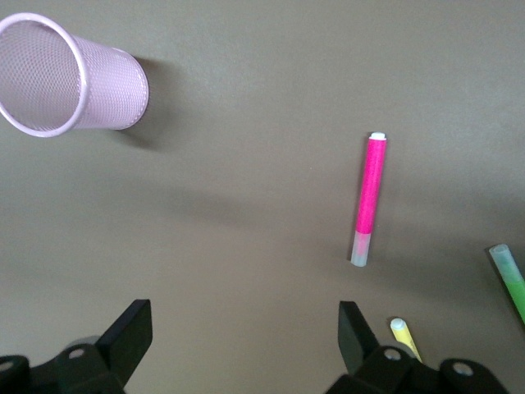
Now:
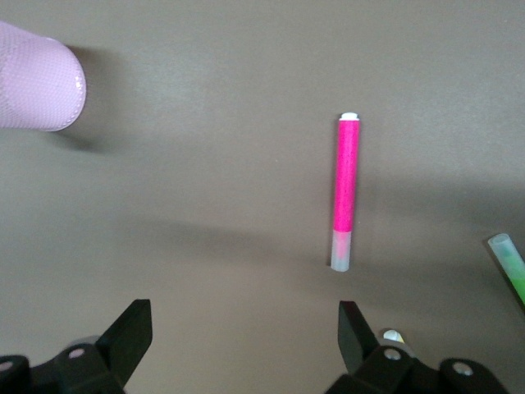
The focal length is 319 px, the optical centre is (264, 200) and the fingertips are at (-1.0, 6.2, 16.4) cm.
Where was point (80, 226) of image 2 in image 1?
[135, 213]
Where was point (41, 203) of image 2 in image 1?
[103, 192]
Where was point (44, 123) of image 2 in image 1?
[112, 123]
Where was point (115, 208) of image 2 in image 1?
[167, 199]
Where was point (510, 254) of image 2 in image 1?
[508, 262]
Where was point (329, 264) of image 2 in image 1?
[349, 259]
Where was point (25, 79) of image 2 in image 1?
[98, 85]
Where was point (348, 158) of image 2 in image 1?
[374, 172]
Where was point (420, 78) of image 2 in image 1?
[443, 105]
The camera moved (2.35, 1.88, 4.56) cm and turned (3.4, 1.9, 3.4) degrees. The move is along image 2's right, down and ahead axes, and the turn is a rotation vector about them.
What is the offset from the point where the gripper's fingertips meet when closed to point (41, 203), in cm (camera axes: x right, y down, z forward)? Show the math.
In image 1: (103, 192)
Lens distortion: small
With the camera's turn undone = (103, 192) rotated by (-3.4, -1.9, -3.4) degrees = (90, 221)
Shift in x = 90 - 41 = 49 px
Pixels from centre = 90 - 264 = -174 px
Depth = (focal length * move right - pixels from centre * move ahead) / shift = (319 * 2.35 - (-174) * 4.56) / 49 = (749.65 - (-793.44)) / 49 = 1543.09 / 49 = 31.5 cm
Right of the camera ~ -22.4 cm
Down from the camera ~ 0.3 cm
From the fingertips = (right, down, depth) - fingertips = (-22.4, 0.3, 31.5) - (-1.0, 6.2, 16.4) = (-21.4, -5.9, 15.1) cm
Would closing now pinch that exact spot? no
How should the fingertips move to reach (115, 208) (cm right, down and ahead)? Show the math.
In image 1: (167, 199)
Lens distortion: small
With the camera's turn undone = (167, 199) rotated by (-3.4, -1.9, -3.4) degrees = (156, 224)
Shift in x = 156 - 115 = 41 px
Pixels from centre = 156 - 264 = -108 px
Depth = (focal length * move right - pixels from centre * move ahead) / shift = (319 * 2.35 - (-108) * 4.56) / 41 = (749.65 - (-492.48)) / 41 = 1242.13 / 41 = 30.3 cm
Right of the camera ~ -14.3 cm
Down from the camera ~ 0.8 cm
From the fingertips = (right, down, depth) - fingertips = (-14.3, 0.8, 30.3) - (-1.0, 6.2, 16.4) = (-13.3, -5.4, 13.9) cm
Would closing now pinch that exact spot? no
